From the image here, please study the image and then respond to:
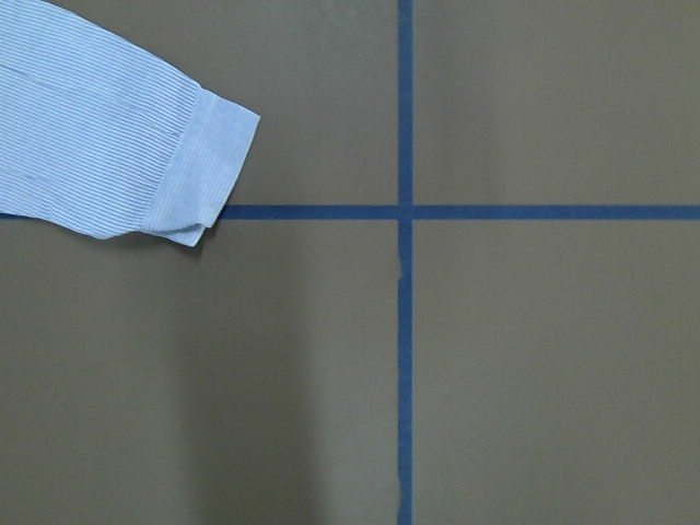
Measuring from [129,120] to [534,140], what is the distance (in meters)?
0.276

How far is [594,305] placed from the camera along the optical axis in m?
0.345

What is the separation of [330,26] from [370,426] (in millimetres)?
274

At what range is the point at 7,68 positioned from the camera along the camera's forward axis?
348 millimetres

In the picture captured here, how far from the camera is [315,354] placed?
0.347 metres

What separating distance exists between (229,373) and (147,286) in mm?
83

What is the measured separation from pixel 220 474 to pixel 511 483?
0.200 metres

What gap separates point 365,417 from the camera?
34.7cm

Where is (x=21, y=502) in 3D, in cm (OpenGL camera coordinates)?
(-23.0, -16.8, -34.9)

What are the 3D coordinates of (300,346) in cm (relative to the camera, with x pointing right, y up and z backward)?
(-3.5, -5.9, -34.7)

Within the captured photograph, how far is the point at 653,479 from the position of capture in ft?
1.133

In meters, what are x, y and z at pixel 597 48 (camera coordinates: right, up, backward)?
(0.167, 0.144, -0.343)

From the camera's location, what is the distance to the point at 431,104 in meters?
0.344

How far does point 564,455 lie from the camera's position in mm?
346

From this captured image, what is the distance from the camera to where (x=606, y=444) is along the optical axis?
1.134 feet

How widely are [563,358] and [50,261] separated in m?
0.359

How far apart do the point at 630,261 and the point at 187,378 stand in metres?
0.313

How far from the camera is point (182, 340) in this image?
1.142 feet
